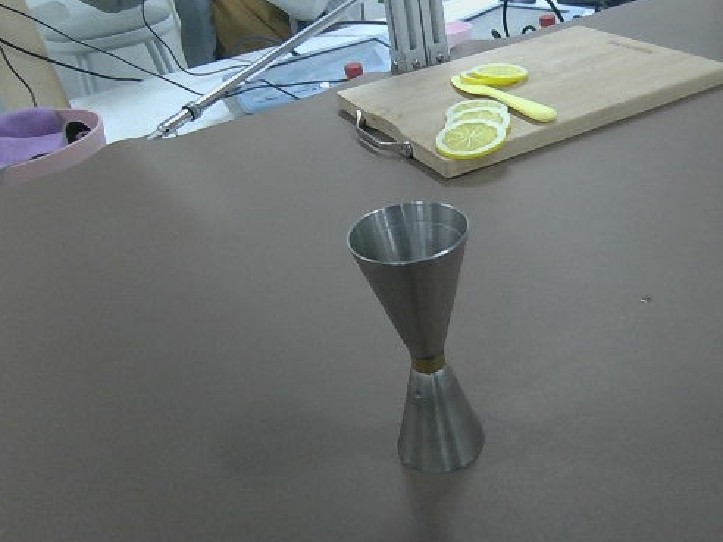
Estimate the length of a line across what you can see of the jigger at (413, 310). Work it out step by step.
Real span ≈ 12.2 cm
Endpoints: (406, 203), (425, 470)
Apparent span = sqrt((425 - 406)^2 + (470 - 203)^2) = 268 px
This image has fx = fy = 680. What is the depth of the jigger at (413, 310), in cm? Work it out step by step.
Distance = focal length * real span / apparent span = 680 * 12.2 / 268 = 31.0 cm
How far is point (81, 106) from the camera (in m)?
1.215
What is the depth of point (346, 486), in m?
0.309
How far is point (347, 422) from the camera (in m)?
0.343
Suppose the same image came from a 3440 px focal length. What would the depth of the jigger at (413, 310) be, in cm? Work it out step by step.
Distance = focal length * real span / apparent span = 3440 * 12.2 / 268 = 156.6 cm
